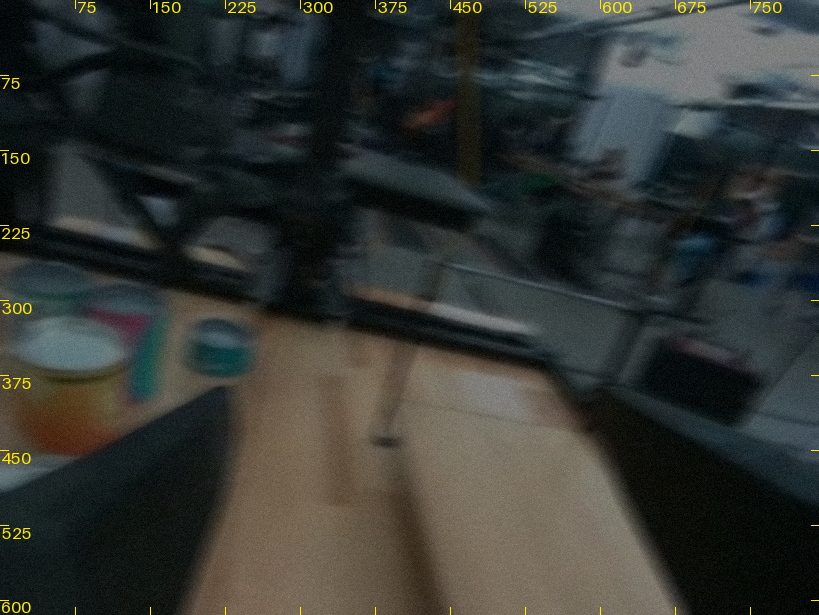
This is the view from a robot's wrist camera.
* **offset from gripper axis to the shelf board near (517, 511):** Right 9.4 centimetres / down 22.4 centimetres.
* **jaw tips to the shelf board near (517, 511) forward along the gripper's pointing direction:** 23.2 centimetres.
